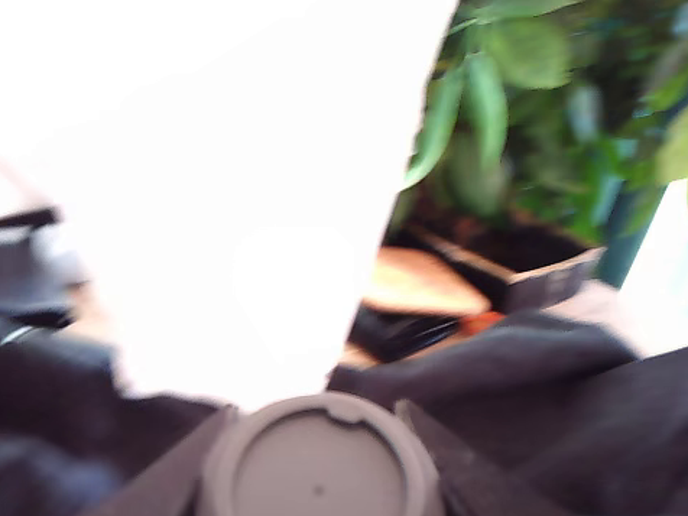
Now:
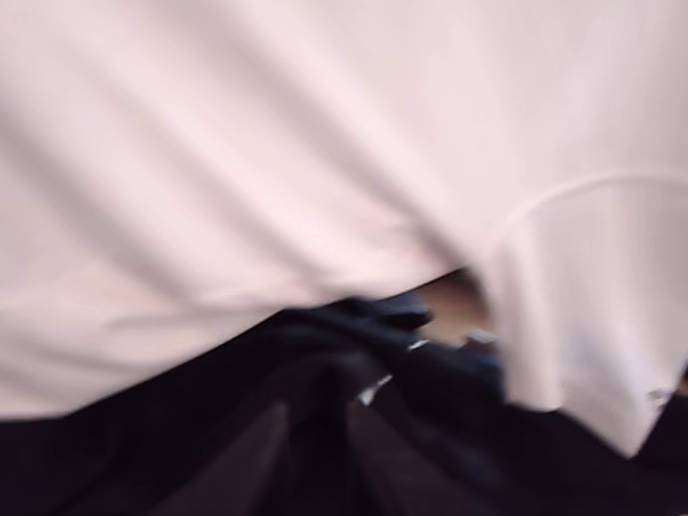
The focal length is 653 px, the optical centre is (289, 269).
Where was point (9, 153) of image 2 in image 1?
out of view
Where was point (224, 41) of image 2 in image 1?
out of view
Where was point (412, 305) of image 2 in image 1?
[49, 306]
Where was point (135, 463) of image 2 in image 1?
out of view
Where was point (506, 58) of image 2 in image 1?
out of view
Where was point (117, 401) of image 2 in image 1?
out of view
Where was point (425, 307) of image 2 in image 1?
[68, 308]
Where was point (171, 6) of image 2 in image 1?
out of view
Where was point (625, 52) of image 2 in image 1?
out of view
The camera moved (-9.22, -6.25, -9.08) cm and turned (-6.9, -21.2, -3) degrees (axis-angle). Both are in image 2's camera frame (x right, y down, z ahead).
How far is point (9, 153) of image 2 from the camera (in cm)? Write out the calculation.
In image 1: out of view, so can't triangulate
Estimated depth ≈ 33.4 cm
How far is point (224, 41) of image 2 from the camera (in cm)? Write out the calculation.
In image 1: out of view, so can't triangulate
Estimated depth ≈ 31.1 cm
